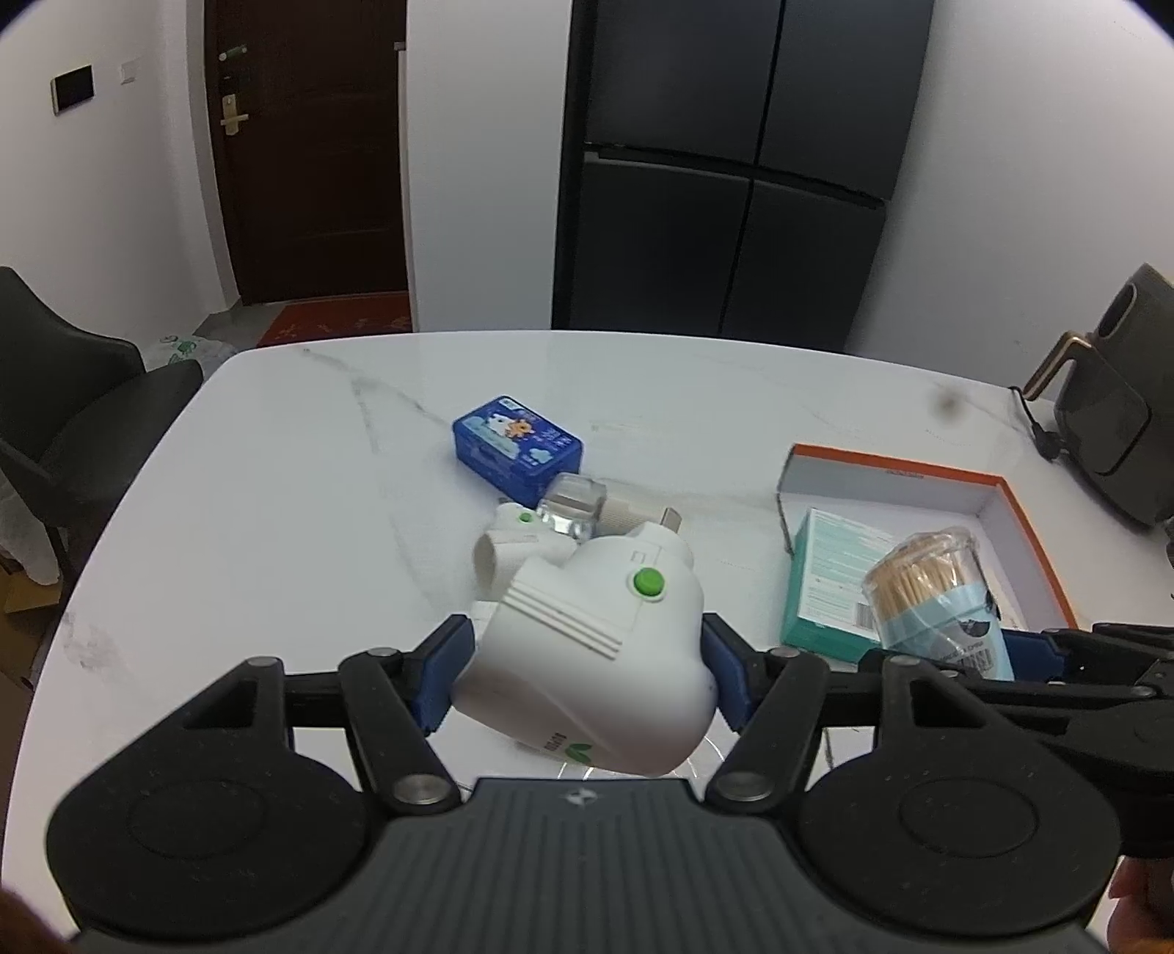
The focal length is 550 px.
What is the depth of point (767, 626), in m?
0.333
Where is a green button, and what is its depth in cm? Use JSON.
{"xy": [650, 581], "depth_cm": 12.5}
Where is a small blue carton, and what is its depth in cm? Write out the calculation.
Position in the image: (515, 448)
Edge pixels: (489, 481), (539, 415)
Span in the image = √((539 − 489)² + (481 − 415)²) = 83 px
Physical span ≈ 6.2 cm
Depth = focal length × physical span / span in the image = 550 × 6.2 / 83 = 41.1 cm
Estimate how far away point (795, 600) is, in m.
0.320
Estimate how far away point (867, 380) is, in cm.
57.1
